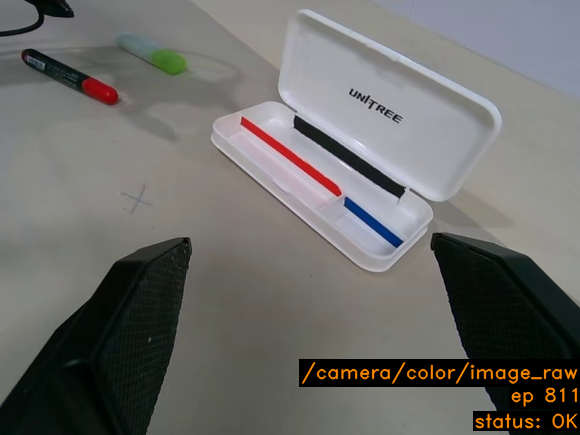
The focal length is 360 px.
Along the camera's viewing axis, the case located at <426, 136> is 0.290 m out.
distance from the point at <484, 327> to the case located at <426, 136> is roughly 0.243 m
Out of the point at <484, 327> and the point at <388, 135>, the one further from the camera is the point at <388, 135>.
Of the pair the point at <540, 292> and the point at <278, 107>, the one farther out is the point at <278, 107>.
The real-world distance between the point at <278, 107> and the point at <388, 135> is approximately 0.121 m.
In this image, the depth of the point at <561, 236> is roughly 0.307 m.
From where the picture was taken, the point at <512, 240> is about 0.293 m away.
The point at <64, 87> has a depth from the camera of 0.368 m.
